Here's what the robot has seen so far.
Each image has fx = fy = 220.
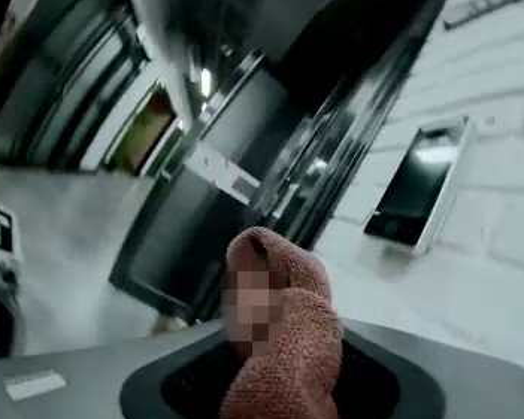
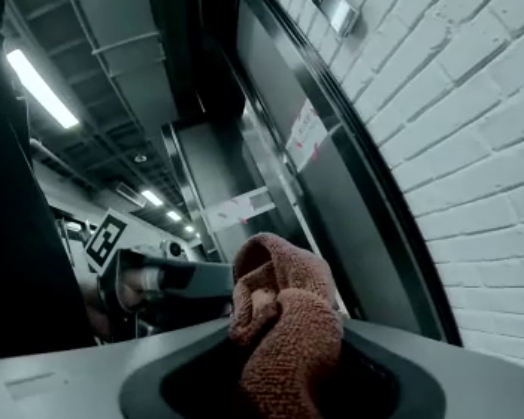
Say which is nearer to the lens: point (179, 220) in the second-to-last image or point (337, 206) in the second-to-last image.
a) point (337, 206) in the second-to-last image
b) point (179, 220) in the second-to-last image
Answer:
a)
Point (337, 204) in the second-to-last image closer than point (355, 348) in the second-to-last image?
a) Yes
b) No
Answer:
b)
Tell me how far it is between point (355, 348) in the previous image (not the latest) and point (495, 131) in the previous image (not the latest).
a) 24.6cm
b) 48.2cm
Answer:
a)
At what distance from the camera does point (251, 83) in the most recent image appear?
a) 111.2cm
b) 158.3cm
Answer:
b)
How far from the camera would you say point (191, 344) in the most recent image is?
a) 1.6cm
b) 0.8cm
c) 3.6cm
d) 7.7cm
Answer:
d)
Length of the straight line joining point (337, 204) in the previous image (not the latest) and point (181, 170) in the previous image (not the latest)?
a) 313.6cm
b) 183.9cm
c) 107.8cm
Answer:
b)
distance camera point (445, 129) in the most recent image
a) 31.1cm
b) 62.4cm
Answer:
a)
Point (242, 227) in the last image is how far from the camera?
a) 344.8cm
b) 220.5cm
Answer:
b)
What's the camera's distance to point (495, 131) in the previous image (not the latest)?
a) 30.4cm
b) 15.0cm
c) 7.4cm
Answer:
b)
